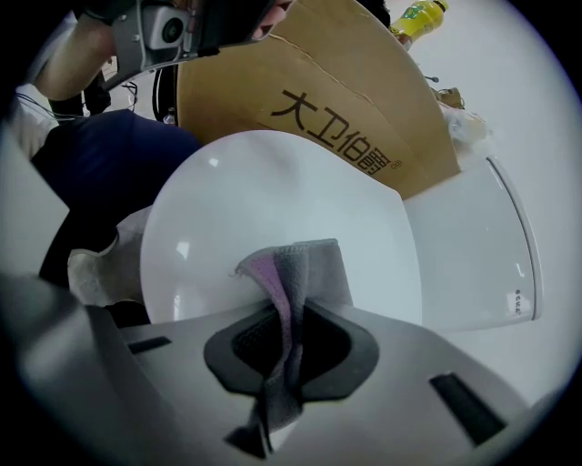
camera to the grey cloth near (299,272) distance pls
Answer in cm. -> roughly 10.0 centimetres
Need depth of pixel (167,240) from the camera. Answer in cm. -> roughly 8.8 centimetres
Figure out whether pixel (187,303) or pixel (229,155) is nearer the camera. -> pixel (187,303)
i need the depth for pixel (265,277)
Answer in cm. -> roughly 9.9 centimetres
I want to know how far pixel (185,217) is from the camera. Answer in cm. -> roughly 9.9 centimetres
